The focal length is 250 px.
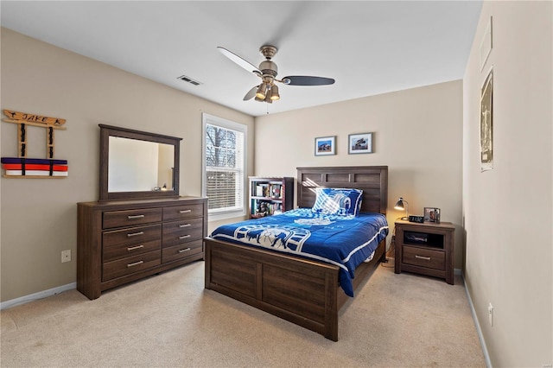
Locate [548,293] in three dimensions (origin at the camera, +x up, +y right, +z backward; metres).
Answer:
(-0.38, 0.94, -0.87)

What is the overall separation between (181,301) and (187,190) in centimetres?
192

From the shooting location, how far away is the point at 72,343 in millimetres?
1876

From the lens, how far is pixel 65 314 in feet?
7.42

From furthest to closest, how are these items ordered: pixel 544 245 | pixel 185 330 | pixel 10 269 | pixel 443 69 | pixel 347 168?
pixel 347 168, pixel 443 69, pixel 10 269, pixel 185 330, pixel 544 245

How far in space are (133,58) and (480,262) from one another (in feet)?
13.0

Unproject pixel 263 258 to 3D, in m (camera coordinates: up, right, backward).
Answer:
(-0.69, -0.12, -2.34)

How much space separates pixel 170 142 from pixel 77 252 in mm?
1775

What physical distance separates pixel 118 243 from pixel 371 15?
10.9 feet

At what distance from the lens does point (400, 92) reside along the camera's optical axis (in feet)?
12.5

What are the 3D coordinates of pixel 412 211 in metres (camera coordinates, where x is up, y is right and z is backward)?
(-0.40, 2.00, -3.71)

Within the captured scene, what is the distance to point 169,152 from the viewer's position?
373 cm

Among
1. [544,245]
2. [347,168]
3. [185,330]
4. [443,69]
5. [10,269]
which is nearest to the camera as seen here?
[544,245]

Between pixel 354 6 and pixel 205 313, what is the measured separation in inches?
114

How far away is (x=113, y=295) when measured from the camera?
8.67ft

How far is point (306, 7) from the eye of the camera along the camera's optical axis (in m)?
2.02

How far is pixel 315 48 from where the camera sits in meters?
2.62

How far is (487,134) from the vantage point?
1.80 meters

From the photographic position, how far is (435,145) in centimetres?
354

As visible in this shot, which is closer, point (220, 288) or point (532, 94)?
point (532, 94)

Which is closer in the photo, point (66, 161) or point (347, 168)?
point (66, 161)

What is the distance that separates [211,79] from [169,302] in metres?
2.77

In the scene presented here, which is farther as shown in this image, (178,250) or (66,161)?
(178,250)
